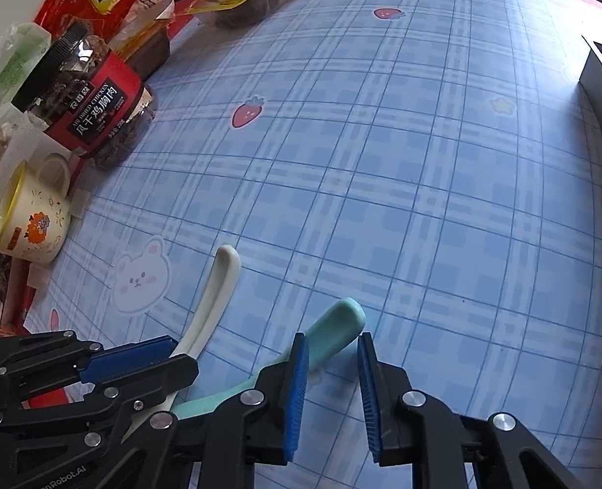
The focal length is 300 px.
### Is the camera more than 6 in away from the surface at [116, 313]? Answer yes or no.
Yes

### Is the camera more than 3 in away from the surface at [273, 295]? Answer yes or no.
Yes

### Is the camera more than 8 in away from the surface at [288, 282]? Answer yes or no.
No

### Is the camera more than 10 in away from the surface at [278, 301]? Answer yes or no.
No

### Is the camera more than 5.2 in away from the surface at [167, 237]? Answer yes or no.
Yes

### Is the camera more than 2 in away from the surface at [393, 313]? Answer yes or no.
Yes

